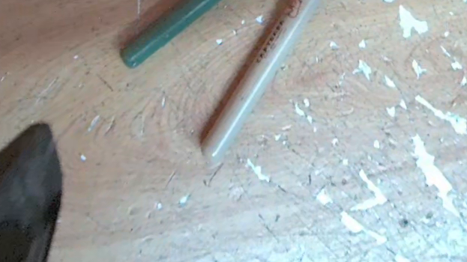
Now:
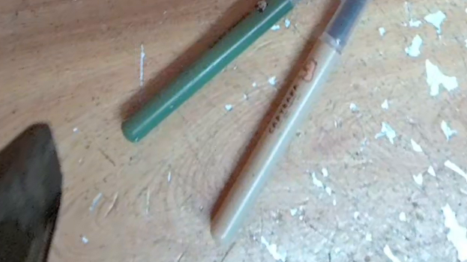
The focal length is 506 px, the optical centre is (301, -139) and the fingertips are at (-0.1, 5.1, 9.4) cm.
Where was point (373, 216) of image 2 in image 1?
[350, 143]
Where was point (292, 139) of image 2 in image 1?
[277, 72]
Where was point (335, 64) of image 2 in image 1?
[317, 6]
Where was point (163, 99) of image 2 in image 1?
[157, 33]
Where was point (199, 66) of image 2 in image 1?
[191, 4]
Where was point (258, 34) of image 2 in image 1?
out of view
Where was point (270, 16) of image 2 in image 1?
out of view
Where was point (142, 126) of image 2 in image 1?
[138, 55]
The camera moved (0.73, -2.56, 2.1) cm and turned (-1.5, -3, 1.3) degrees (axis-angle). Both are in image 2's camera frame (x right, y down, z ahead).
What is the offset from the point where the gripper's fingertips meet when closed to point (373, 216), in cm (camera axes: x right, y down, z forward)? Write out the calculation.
In image 1: (350, 143)
Lens distortion: small
Without the rotation = (350, 143) rotated by (1.5, 3, -1.3) degrees = (382, 126)
Shift in y = 126 - 216 = -90 px
Pixels from centre = 126 - (-139) = 265 px
Depth = (focal length * move down - pixels from centre * move ahead) / shift = (506 * (-2.56) - 265 * 2.1) / (-90) = (-1295.36 - 556.5) / (-90) = -1851.86 / (-90) = 20.6 cm
Right of the camera ~ 3.0 cm
Down from the camera ~ 13.5 cm
From the fingertips = (right, down, depth) - fingertips = (3.0, 13.5, 20.6) - (-0.1, 5.1, 9.4) = (3.1, 8.4, 11.2) cm
Would the fingertips close on that exact spot? no
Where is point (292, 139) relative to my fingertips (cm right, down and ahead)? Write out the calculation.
In image 1: (277, 72)
Lens distortion: small
Without the rotation = (277, 72) rotated by (1.5, 3, -1.3) degrees = (308, 57)
Shift in y = 57 - 139 = -82 px
Pixels from centre = 57 - (-139) = 196 px
Depth = (focal length * move down - pixels from centre * move ahead) / shift = (506 * (-2.56) - 196 * 2.1) / (-82) = (-1295.36 - 411.6) / (-82) = -1706.96 / (-82) = 20.8 cm
Right of the camera ~ -0.4 cm
Down from the camera ~ 10.7 cm
From the fingertips = (right, down, depth) - fingertips = (-0.4, 10.7, 20.8) - (-0.1, 5.1, 9.4) = (-0.3, 5.6, 11.4) cm
Would the fingertips close on that exact spot? no
